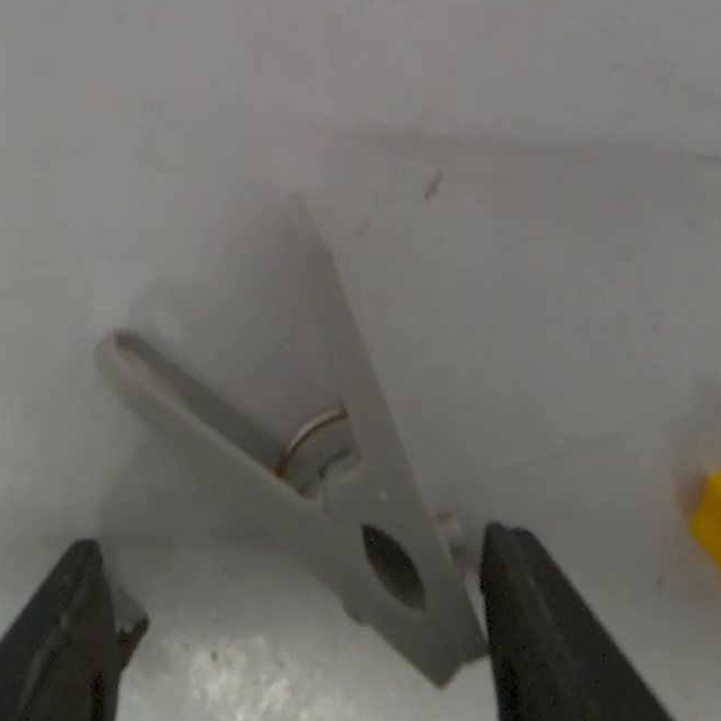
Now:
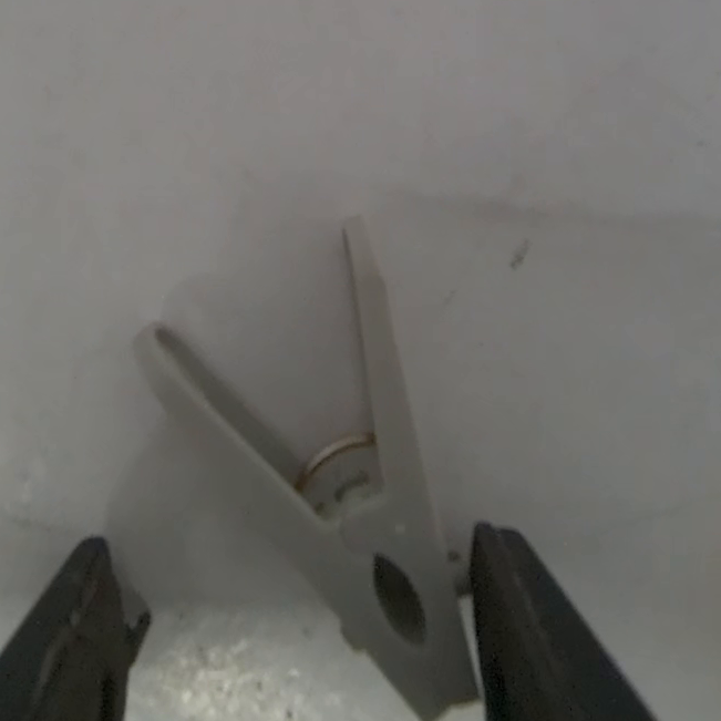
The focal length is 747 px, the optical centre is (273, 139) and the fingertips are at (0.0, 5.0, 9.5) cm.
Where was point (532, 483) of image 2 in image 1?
[462, 422]
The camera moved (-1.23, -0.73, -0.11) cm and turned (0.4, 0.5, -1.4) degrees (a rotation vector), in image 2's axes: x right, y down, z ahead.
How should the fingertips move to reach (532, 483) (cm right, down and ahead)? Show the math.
In image 1: (462, 422)
Lens distortion: small
Corrected for the turn = (462, 422) rotated by (-0.4, -0.5, 1.4) degrees = (449, 432)
Disparity in x = 449 - 532 = -83 px
Pixels from centre = 449 - 273 = 176 px
Depth = (focal length * move right - pixels from centre * move ahead) / disparity = (747 * (-1.23) - 176 * (-0.11)) / (-83) = (-918.81 - (-19.36)) / (-83) = -899.45 / (-83) = 10.8 cm
Right of the camera: about 3.7 cm
Down from the camera: about 4.6 cm
From the fingertips = (right, down, depth) - fingertips = (3.7, 4.6, 10.8) - (0.0, 5.0, 9.5) = (3.7, -0.4, 1.3) cm
Would the fingertips close on that exact spot? maybe
